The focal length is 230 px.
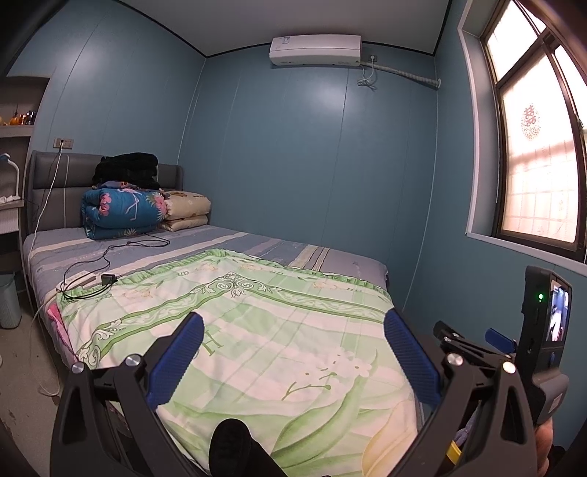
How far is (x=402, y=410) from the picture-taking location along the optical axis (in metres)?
0.31

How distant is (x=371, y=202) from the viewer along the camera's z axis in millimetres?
1781

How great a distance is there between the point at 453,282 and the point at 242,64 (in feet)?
9.40

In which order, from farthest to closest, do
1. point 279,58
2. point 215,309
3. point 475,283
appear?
point 279,58, point 475,283, point 215,309

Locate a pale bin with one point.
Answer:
(9, 305)

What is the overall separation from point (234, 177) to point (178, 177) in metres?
0.78

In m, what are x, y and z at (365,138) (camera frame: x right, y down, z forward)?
(0.617, -0.953, 1.700)

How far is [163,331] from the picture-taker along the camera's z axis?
46.1cm

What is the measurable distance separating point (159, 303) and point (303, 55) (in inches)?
89.99

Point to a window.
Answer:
(539, 165)

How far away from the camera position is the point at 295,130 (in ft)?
6.15

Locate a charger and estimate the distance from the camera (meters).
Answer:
[106,281], 0.603 meters

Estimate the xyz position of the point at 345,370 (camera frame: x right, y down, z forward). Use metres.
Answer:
(0.113, 0.263, 0.432)

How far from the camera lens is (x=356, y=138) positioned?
172.3 cm

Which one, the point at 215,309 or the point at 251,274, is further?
the point at 251,274

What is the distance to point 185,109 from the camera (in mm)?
2124

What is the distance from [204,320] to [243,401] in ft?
0.97

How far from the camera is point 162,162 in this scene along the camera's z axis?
2.12 meters

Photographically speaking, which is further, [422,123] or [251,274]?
[422,123]

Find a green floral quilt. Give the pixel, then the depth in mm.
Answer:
(257,330), 569 mm

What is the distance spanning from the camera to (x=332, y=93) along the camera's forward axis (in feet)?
5.58
